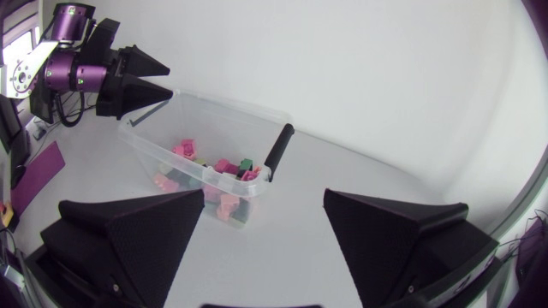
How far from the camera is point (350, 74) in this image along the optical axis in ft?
1.54

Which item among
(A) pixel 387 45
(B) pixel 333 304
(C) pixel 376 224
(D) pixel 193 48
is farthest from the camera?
(D) pixel 193 48

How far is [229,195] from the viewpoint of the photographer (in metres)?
0.27

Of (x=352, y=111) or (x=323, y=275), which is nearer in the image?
(x=323, y=275)

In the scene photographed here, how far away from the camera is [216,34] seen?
561mm

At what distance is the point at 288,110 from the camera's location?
61.9cm

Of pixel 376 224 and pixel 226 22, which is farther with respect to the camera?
pixel 226 22

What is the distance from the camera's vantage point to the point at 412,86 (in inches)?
15.73

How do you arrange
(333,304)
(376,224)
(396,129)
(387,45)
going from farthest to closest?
1. (396,129)
2. (387,45)
3. (333,304)
4. (376,224)

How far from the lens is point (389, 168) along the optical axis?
521 millimetres

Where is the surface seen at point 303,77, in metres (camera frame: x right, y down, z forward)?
(0.108, -0.193, 0.534)

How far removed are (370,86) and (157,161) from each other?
1.738 ft

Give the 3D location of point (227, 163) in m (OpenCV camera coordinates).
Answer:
(-0.089, 0.045, 0.437)

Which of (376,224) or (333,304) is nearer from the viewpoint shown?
(376,224)

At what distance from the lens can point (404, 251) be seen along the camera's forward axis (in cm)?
4.0

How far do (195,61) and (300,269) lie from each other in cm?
72.9

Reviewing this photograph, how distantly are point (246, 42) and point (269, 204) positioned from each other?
0.47 meters

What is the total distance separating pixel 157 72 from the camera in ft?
0.88

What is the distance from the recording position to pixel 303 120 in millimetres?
613

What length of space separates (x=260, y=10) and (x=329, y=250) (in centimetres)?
62.1

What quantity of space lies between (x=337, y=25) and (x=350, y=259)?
513 millimetres

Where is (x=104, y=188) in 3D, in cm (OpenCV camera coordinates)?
(-40.9, 11.3, 35.9)

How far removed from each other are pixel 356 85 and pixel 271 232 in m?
0.43
